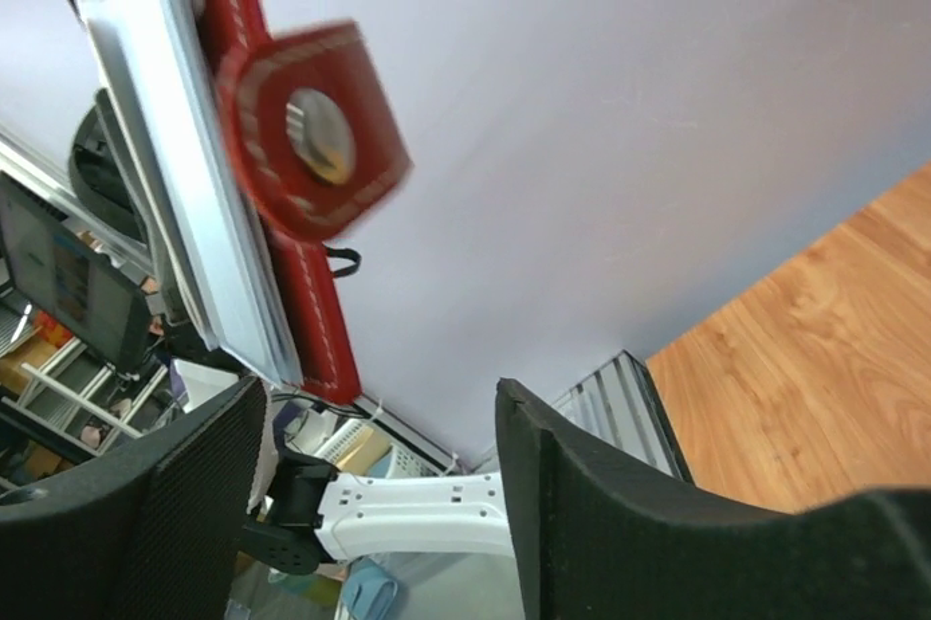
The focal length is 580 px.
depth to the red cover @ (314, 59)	3.8 inches
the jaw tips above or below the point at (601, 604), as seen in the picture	above
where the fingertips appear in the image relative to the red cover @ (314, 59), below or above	below
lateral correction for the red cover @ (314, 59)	left 0.3 inches
